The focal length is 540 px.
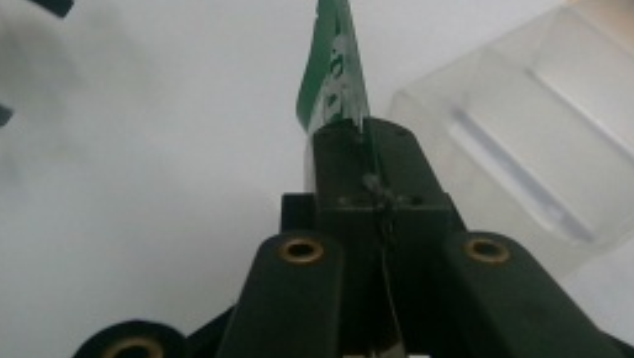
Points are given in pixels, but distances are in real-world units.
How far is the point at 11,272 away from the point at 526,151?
0.330 meters

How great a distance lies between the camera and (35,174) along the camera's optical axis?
34.9 cm

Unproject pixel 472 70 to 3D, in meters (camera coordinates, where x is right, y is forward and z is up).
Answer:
(0.105, 0.358, 0.074)

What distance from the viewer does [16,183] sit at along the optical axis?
0.345m

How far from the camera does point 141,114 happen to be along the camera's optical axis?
0.377m

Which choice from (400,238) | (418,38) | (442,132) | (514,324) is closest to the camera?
(514,324)

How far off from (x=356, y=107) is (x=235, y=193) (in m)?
0.246

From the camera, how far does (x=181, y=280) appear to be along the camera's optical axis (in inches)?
12.53

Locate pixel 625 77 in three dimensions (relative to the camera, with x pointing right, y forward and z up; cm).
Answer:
(20.7, 35.6, 6.8)

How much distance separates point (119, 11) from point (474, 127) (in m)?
0.297

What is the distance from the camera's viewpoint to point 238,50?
1.357 ft

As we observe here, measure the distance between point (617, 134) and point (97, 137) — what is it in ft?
1.176

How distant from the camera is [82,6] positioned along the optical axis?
1.414 ft

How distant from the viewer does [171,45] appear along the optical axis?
413 mm

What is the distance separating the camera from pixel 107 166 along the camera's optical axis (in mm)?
354

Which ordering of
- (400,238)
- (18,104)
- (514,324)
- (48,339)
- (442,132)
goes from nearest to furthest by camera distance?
(514,324), (400,238), (442,132), (48,339), (18,104)

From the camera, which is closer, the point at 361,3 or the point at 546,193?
the point at 546,193

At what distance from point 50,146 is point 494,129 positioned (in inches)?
12.00

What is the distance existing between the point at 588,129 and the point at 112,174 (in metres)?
0.318

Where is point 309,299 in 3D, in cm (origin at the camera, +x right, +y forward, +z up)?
(-0.1, 6.3, -1.4)

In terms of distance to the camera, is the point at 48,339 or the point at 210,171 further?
the point at 210,171

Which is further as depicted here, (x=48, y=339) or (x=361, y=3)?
(x=361, y=3)

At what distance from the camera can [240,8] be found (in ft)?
1.437
